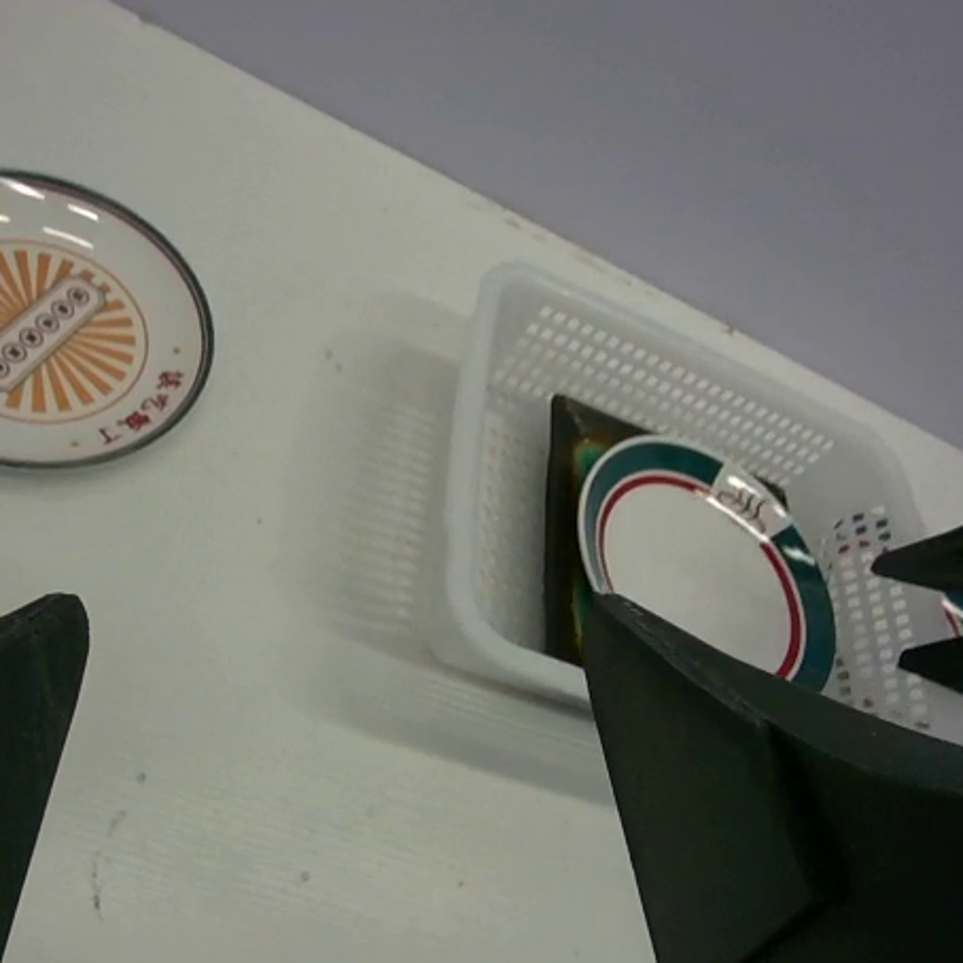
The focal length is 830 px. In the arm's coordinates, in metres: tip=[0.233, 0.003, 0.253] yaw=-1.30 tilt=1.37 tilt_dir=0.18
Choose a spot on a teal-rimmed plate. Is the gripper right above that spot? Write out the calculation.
Teal-rimmed plate: at (686, 535)
Going straight down, the gripper lands at: (120, 804)
Error right in the picture ≈ 0.325 m
Error up in the picture ≈ 0.175 m
Picture right, in the arm's axes = (cos(yaw), sin(yaw)) = (cos(-1.30), sin(-1.30)) = (0.267, -0.964)
Picture up, in the arm's axes = (-sin(yaw), cos(yaw)) = (0.964, 0.267)
Move = error right · picture right + error up · picture up = 0.325 · (0.267, -0.964) + 0.175 · (0.964, 0.267) = (0.255, -0.267) m
New position = tip + move = (0.233, 0.003) + (0.255, -0.267) = (0.488, -0.264) m
Length of the move = √(0.255² + (-0.267)²) = 0.369 m
Lined up (within 0.02 m)? 0.369 ≥ 0.02, so no
